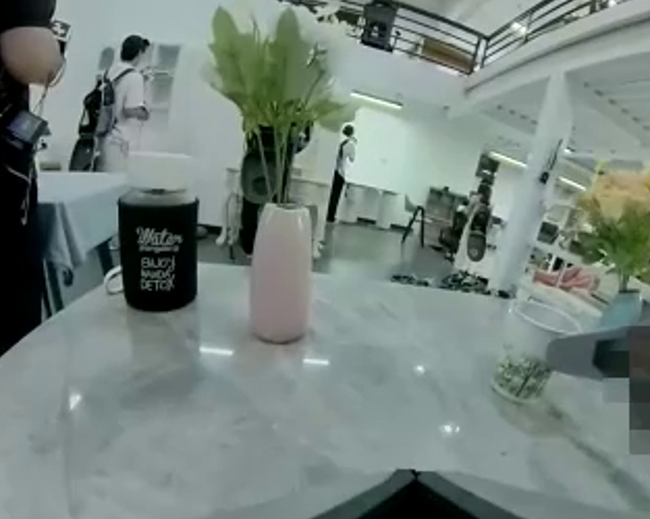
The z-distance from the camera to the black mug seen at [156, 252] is 0.315m.
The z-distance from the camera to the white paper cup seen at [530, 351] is 0.222m.
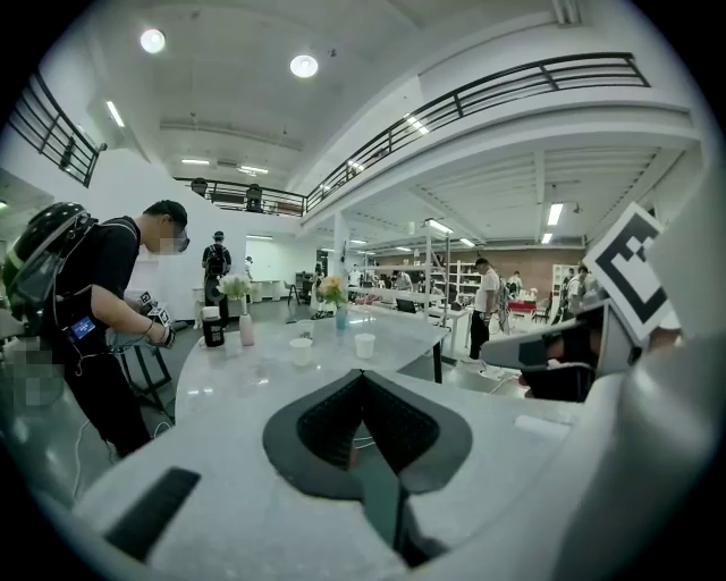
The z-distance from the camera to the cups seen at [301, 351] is 0.513m.
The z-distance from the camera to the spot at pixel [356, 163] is 3.381m.
